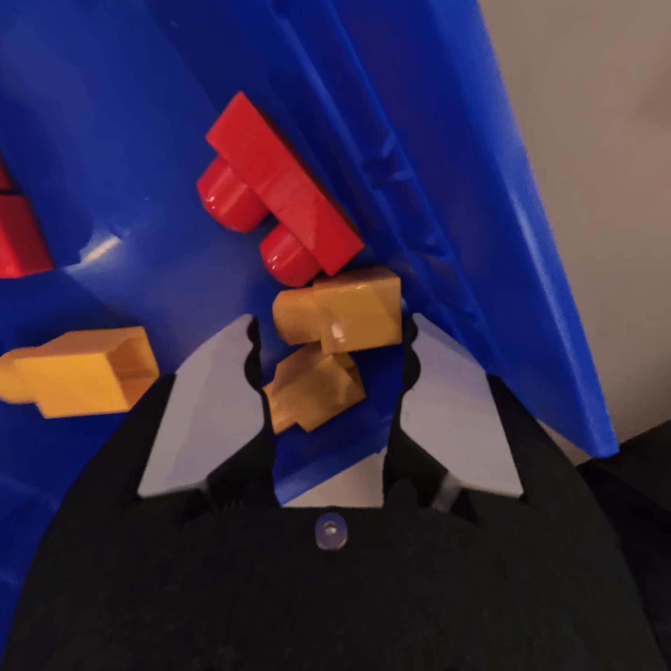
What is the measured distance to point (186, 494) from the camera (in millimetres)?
58

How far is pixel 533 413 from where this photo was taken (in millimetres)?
94

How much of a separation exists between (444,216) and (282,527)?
71 mm

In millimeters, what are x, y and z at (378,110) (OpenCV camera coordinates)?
(9, -47, 59)

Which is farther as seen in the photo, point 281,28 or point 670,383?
point 670,383

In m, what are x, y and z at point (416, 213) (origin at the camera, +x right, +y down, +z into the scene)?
(0.021, -0.032, 0.073)

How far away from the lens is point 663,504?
0.752 ft

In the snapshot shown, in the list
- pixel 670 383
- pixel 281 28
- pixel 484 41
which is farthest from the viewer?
pixel 670 383

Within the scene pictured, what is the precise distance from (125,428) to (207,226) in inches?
3.86

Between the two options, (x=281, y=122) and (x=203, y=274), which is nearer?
(x=281, y=122)

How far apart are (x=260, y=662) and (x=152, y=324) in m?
0.15

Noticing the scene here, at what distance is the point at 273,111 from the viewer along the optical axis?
0.382 feet

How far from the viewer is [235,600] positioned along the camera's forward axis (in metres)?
0.04

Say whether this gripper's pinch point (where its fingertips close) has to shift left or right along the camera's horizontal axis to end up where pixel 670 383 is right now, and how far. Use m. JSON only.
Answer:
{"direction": "right", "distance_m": 0.240}

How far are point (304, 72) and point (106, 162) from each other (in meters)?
0.10

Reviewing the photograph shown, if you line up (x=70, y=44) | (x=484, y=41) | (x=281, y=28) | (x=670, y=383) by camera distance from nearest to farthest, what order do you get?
(x=484, y=41) < (x=281, y=28) < (x=70, y=44) < (x=670, y=383)

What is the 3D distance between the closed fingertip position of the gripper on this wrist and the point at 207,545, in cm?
10.8

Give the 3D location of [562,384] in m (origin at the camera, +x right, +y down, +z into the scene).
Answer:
(0.055, 0.012, 0.068)

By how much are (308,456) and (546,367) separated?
11.0cm

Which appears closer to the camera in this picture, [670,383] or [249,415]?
[249,415]

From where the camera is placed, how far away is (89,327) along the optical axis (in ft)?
0.49

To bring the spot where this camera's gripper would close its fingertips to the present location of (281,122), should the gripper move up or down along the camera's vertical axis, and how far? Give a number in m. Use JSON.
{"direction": "up", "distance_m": 0.080}

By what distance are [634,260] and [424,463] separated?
0.19m

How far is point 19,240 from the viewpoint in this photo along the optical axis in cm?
11.7

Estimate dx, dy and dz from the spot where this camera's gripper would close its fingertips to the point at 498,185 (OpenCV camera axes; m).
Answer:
(0.027, -0.015, -0.098)

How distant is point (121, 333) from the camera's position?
14.1cm

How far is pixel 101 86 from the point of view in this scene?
0.11 metres
